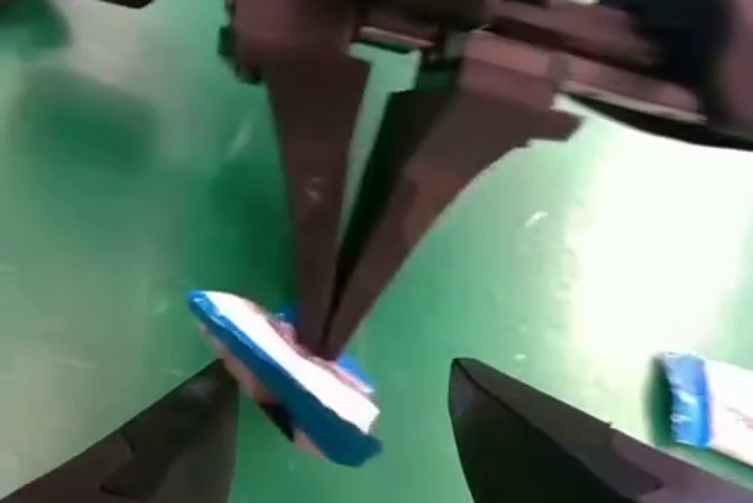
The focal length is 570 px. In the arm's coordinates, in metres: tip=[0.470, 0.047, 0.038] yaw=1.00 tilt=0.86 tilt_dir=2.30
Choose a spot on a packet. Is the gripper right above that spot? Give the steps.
Packet: at (280, 375)
Spot straight below the gripper: (299, 435)
Gap right in the picture ≈ -0.016 m
Gap up in the picture ≈ 0.002 m
Picture right, in the arm's axes = (cos(yaw), sin(yaw)) = (cos(1.00), sin(1.00)) = (0.540, 0.841)
Picture up, in the arm's axes = (-sin(yaw), cos(yaw)) = (-0.841, 0.540)
Move = gap right × picture right + gap up × picture up = -0.016 × (0.540, 0.841) + 0.002 × (-0.841, 0.540) = (-0.010, -0.012) m
Goal = tip + move = (0.470, 0.047) + (-0.010, -0.012) = (0.460, 0.035) m
Length of the move = √((-0.010)² + (-0.012)²) = 0.016 m
Lined up (within 0.02 m)? 0.016 < 0.02, so yes
